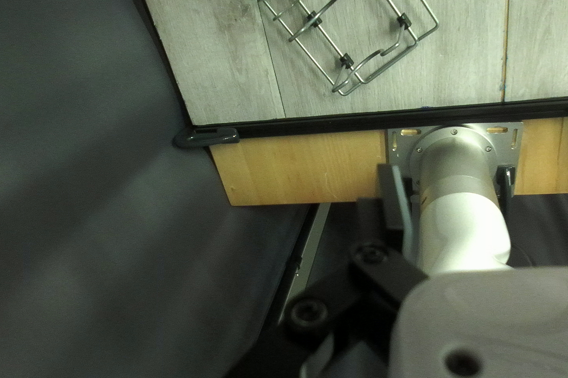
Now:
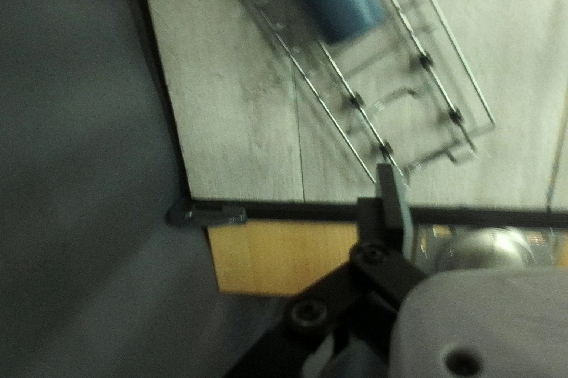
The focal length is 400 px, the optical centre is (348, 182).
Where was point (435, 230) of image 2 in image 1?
[403, 131]
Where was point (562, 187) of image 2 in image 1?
[514, 79]
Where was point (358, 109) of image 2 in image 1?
[317, 26]
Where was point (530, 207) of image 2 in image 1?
[486, 100]
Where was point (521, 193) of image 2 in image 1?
[476, 88]
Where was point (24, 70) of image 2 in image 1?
[29, 18]
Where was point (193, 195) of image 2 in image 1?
[193, 122]
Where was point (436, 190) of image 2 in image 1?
[399, 95]
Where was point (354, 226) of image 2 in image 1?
[333, 138]
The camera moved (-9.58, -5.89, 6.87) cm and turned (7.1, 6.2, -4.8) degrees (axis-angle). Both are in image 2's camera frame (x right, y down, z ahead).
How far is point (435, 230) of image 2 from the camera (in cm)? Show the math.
In image 1: (403, 131)
Lens distortion: small
Without the rotation = (403, 131) rotated by (-7.1, -6.2, 4.8) degrees = (361, 184)
Parallax in x = 361 - 435 = -74 px
Pixels from centre = 361 - 348 = 13 px
Depth = (focal length * move right - pixels from centre * move ahead) / parallax = (400 * (-9.58) - 13 * 6.87) / (-74) = (-3832 - 89.31) / (-74) = -3921.31 / (-74) = 53.0 cm
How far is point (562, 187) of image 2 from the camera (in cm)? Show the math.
In image 1: (514, 79)
Lens distortion: small
Without the rotation = (514, 79) rotated by (-7.1, -6.2, 4.8) degrees = (468, 145)
Parallax in x = 468 - 562 = -94 px
Pixels from centre = 468 - 348 = 120 px
Depth = (focal length * move right - pixels from centre * move ahead) / parallax = (400 * (-9.58) - 120 * 6.87) / (-94) = (-3832 - 824.4) / (-94) = -4656.4 / (-94) = 49.5 cm
